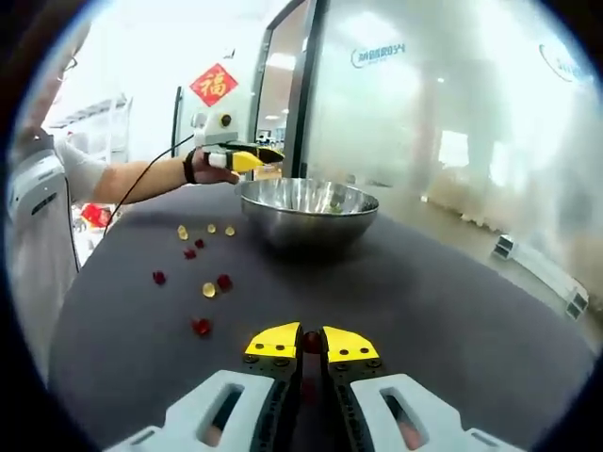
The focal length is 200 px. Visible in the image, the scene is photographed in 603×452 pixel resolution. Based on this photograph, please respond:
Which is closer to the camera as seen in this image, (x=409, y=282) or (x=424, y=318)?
(x=424, y=318)

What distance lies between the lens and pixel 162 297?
0.16 meters

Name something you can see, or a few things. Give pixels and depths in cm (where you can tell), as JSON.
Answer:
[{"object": "dark desk", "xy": [424, 291], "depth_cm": 22.9}, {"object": "glass door", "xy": [277, 80]}]

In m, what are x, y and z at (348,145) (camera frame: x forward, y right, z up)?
(0.662, 0.132, 0.309)

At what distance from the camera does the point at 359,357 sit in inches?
2.73

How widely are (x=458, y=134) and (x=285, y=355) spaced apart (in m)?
0.53

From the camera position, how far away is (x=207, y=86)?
125.4cm

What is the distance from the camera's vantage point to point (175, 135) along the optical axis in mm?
1332

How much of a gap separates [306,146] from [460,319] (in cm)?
89.5

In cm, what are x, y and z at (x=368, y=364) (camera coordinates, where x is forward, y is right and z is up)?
(6.2, 2.2, -5.2)

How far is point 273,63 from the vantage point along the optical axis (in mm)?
1429

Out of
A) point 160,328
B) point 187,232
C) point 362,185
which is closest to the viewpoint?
point 160,328

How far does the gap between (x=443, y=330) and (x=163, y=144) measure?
6.875 feet

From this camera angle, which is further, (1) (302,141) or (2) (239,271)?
(1) (302,141)

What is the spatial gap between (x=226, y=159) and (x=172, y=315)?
22.6 centimetres

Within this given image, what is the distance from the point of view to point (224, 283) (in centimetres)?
20.0

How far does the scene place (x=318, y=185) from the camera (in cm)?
33.9

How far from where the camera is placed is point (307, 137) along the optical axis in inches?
33.88
